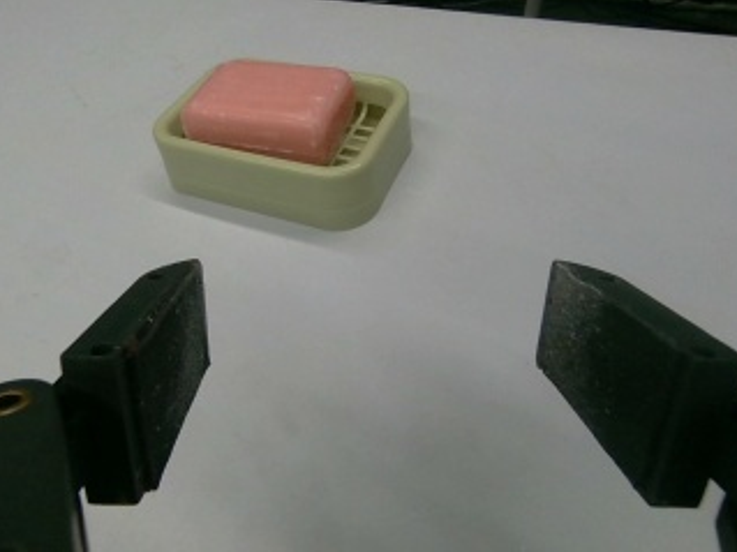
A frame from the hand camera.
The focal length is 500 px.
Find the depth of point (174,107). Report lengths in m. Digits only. 0.263
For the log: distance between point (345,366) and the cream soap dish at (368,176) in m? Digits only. 0.087
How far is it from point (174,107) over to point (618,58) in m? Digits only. 0.268
